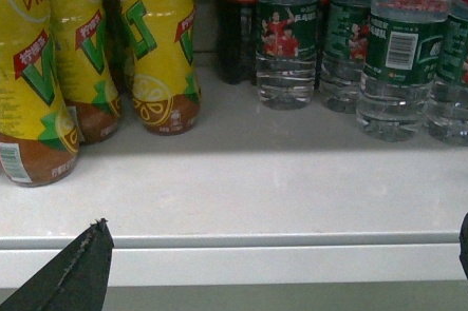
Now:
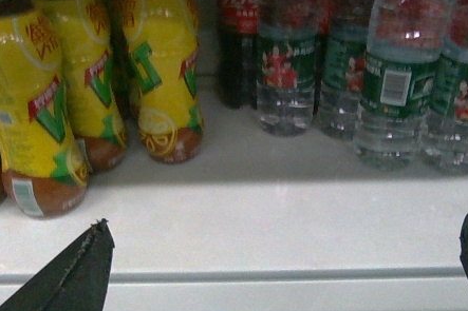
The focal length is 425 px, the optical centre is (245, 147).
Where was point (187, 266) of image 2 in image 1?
[183, 232]
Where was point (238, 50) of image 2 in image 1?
[236, 21]
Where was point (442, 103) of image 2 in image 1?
[449, 68]
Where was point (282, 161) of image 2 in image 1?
[282, 133]
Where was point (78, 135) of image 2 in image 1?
[69, 101]
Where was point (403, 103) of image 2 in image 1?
[409, 67]
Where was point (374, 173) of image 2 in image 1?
[378, 144]
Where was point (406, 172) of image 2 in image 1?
[411, 143]
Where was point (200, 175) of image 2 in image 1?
[197, 145]
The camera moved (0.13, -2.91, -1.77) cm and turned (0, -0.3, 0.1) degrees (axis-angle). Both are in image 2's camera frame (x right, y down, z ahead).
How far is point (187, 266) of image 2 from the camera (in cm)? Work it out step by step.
Match in image 1: (183, 232)
Lens distortion: small
Corrected for the turn = (183, 232) rotated by (0, 0.3, -0.1) degrees = (185, 232)
Parallax in y = 232 - 266 = -34 px
Pixels from centre = 232 - 147 = 85 px
Depth = (focal length * move down - pixels from centre * move ahead) / parallax = (425 * (-2.91) - 85 * (-1.77)) / (-34) = (-1236.75 - (-150.45)) / (-34) = -1086.3 / (-34) = 31.9 cm
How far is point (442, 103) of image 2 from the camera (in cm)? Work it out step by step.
Match in image 1: (449, 68)
Lens distortion: small
Corrected for the turn = (449, 68) rotated by (0, 0.3, -0.1) degrees = (452, 67)
Parallax in y = 67 - 103 = -36 px
Pixels from centre = 67 - 147 = -80 px
Depth = (focal length * move down - pixels from centre * move ahead) / parallax = (425 * (-2.91) - (-80) * (-1.77)) / (-36) = (-1236.75 - 141.6) / (-36) = -1378.35 / (-36) = 38.3 cm
